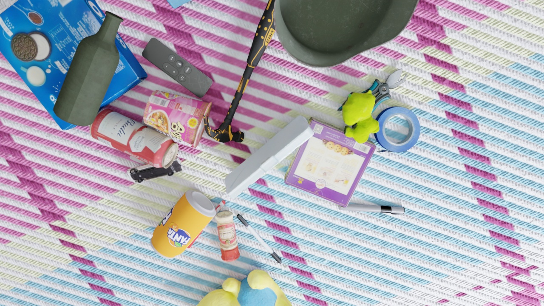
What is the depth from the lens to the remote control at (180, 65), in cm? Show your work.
Edge pixels: (146, 45), (207, 90)
Real size parallel to the image plane ≈ 15.3 cm
Size in the image = √((207 - 146)² + (90 - 45)²) = 76 px
Focal length ≈ 390 px
Distance from the camera = focal length · real size / size in the image = 390 · 15.3 / 76 = 78.5 cm
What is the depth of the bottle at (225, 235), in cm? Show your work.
Edge pixels: (223, 210), (231, 261)
Real size parallel to the image plane ≈ 11.4 cm
Size in the image = √((231 - 223)² + (261 - 210)²) = 52 px
Distance from the camera = focal length · real size / size in the image = 390 · 11.4 / 52 = 85.5 cm
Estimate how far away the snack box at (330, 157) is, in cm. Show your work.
Edge pixels: (297, 150), (360, 178)
Real size parallel to the image plane ≈ 14.3 cm
Size in the image = √((360 - 297)² + (178 - 150)²) = 69 px
Distance from the camera = focal length · real size / size in the image = 390 · 14.3 / 69 = 80.8 cm
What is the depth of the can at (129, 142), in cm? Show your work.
Edge pixels: (94, 119), (176, 158)
Real size parallel to the image plane ≈ 18.0 cm
Size in the image = √((176 - 94)² + (158 - 119)²) = 91 px
Distance from the camera = focal length · real size / size in the image = 390 · 18.0 / 91 = 77.1 cm
